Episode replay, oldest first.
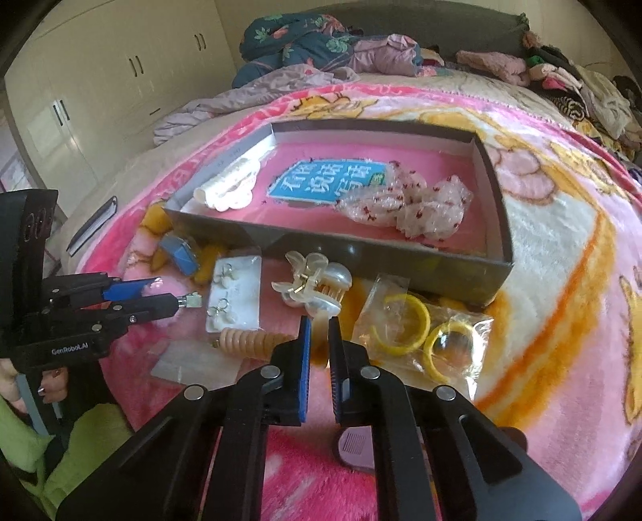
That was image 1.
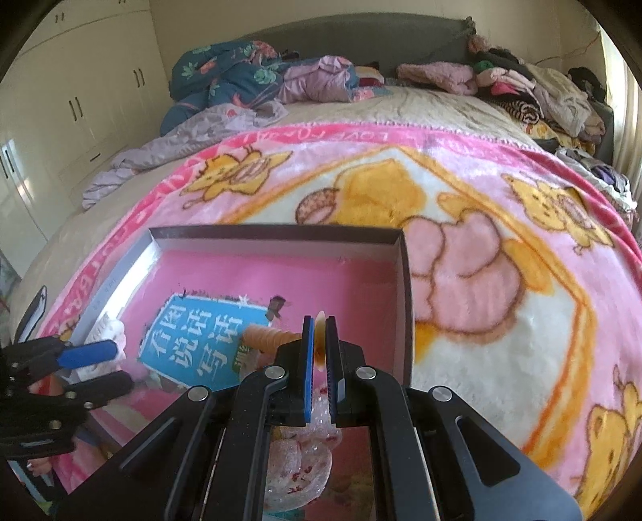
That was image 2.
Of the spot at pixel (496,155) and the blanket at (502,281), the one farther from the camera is the spot at pixel (496,155).
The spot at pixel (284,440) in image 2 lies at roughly 0.098 metres from the camera.
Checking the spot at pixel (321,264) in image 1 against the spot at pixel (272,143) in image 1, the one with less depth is the spot at pixel (321,264) in image 1.
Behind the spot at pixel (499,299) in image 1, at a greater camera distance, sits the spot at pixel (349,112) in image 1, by 0.287 metres.
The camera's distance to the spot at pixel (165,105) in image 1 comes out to 1.606 metres.
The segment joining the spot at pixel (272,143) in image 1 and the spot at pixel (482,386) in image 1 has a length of 0.393 metres.
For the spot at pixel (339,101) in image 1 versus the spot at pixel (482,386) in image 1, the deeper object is the spot at pixel (339,101) in image 1.
